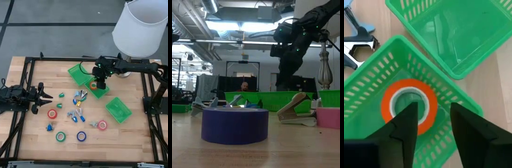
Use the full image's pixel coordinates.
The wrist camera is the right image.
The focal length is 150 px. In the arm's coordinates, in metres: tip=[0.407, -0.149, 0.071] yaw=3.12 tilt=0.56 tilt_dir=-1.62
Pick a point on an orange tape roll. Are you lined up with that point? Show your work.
Orange tape roll: at (432, 103)
Spot straight below the gripper: (430, 111)
Error right in the image ≈ 0.002 m
Error up in the image ≈ 0.008 m
Image right, in the arm's axes = (cos(yaw), sin(yaw)) = (cos(3.12), sin(3.12)) = (-1.000, 0.022)
Image up, in the arm's axes = (-sin(yaw), cos(yaw)) = (-0.022, -1.000)
Move = error right * image right + error up * image up = 0.002 * (-1.000, 0.022) + 0.008 * (-0.022, -1.000) = (-0.002, -0.008) m
Goal = tip + move = (0.407, -0.149) + (-0.002, -0.008) = (0.405, -0.157) m
Length of the move = sqrt((-0.002)^2 + (-0.008)^2) = 0.008 m
Lined up (within 0.02 m)? 0.008 < 0.02, so yes
